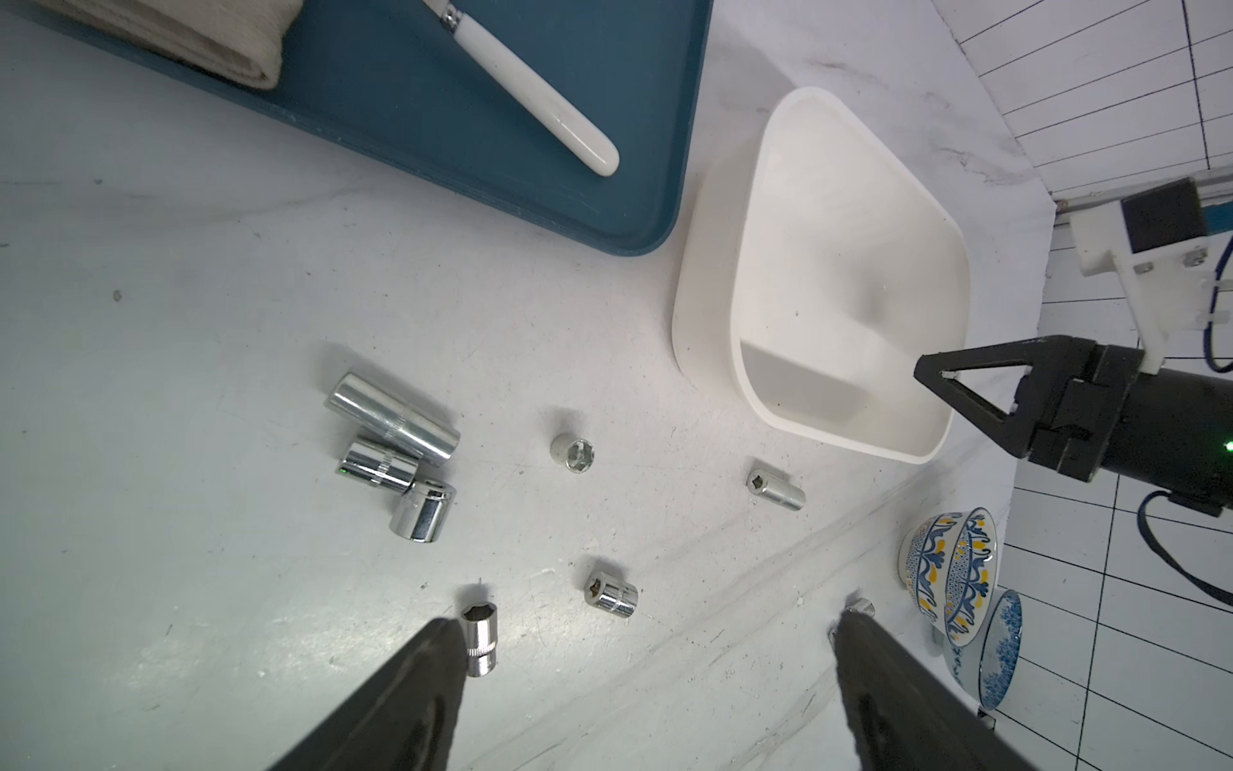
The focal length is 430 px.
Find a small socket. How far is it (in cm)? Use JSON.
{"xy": [614, 595], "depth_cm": 23.1}
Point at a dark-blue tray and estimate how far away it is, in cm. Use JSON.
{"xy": [383, 87], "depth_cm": 16.7}
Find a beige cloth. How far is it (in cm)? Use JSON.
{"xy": [225, 36], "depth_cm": 12.6}
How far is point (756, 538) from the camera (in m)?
0.318
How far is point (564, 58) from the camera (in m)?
0.206
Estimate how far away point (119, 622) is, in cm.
14.0
